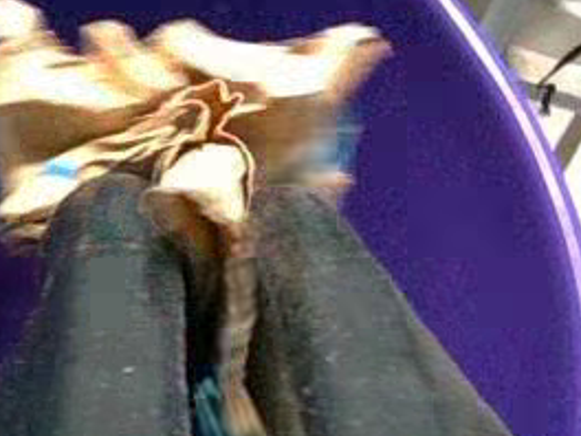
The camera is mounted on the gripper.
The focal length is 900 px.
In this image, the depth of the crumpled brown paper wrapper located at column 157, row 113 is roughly 103 mm.
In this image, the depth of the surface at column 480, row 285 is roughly 224 mm.
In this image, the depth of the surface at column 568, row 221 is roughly 209 mm.
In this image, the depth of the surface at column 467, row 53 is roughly 231 mm.
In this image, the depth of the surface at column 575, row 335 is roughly 196 mm.
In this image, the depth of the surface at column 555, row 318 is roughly 202 mm.
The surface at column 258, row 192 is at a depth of 89 mm.
